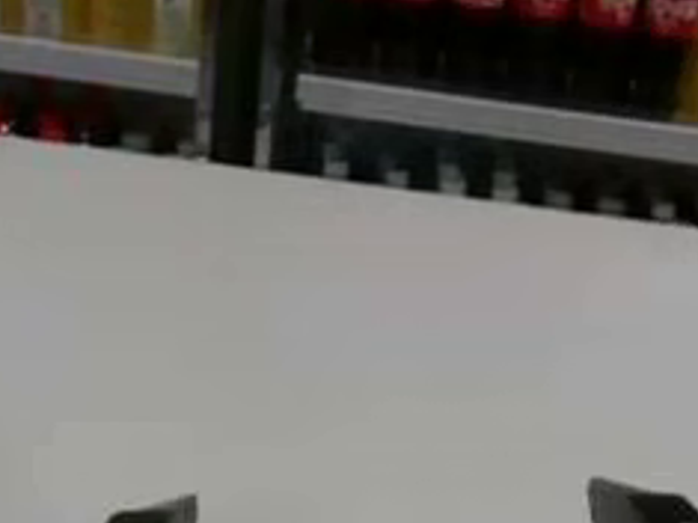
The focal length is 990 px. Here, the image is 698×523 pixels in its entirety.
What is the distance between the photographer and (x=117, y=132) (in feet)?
4.228

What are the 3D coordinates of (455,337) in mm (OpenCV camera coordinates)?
(51, 36, 468)

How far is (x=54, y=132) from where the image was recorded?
3.860 feet

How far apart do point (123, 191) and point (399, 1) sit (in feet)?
1.935

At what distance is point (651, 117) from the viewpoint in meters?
1.100

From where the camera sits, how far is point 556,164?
4.381 feet

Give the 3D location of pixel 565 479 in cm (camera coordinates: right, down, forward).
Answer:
(8.5, 8.5, 37.8)

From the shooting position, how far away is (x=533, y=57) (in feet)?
3.598

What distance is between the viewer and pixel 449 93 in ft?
3.547

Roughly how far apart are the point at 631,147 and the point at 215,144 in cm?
45.6

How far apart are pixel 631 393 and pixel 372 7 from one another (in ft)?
2.418

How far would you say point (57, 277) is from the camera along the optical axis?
18.67 inches

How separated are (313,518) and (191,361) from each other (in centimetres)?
10.9

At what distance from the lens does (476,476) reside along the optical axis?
14.73 inches

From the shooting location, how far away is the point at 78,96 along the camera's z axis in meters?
1.271

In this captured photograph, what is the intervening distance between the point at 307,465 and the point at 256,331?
0.099 metres

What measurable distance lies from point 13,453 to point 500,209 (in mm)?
355

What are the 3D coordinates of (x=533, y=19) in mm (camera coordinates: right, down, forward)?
(201, -262, 1076)
